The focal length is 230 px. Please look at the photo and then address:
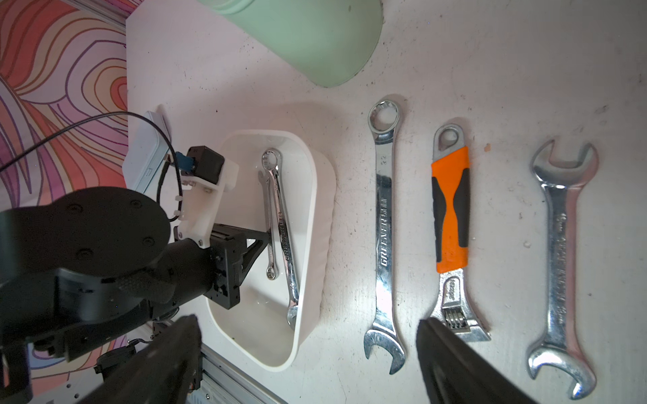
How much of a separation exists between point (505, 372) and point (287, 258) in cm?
23.9

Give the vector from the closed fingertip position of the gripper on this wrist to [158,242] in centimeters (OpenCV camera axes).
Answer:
(-10.3, -2.5, 5.4)

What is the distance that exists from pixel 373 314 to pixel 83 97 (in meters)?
0.817

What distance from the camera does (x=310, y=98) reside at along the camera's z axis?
29.0 cm

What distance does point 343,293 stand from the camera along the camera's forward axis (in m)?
0.271

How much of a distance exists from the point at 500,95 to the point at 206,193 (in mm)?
282

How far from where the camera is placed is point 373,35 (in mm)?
230

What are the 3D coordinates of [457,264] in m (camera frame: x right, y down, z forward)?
(0.125, 0.051, 0.197)

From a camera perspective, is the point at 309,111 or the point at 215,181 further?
the point at 309,111

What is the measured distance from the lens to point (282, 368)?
0.778ft

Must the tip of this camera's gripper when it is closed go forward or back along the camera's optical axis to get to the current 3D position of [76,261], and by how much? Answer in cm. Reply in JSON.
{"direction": "forward", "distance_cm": 2.7}

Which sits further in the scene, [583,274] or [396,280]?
[396,280]

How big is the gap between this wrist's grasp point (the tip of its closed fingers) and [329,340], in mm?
219

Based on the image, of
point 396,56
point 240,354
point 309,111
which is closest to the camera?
point 396,56

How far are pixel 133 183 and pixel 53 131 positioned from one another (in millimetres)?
229

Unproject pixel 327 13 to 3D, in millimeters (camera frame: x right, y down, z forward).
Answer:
(10, -137, 176)

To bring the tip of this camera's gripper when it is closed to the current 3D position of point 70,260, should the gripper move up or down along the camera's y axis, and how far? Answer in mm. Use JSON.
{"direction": "up", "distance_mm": 21}

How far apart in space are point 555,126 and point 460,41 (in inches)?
3.93

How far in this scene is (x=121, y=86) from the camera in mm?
629

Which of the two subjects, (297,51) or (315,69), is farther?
(315,69)

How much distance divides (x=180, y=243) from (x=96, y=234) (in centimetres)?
9.5

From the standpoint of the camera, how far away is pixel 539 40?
174 millimetres

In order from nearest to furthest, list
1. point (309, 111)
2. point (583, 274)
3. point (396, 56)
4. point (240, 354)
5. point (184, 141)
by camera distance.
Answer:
point (583, 274) < point (396, 56) < point (309, 111) < point (240, 354) < point (184, 141)

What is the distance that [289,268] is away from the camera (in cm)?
30.9

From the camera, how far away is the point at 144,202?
0.155 m

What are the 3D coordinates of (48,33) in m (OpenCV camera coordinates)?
(-0.622, -0.367, 0.527)

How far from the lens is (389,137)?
23.0cm
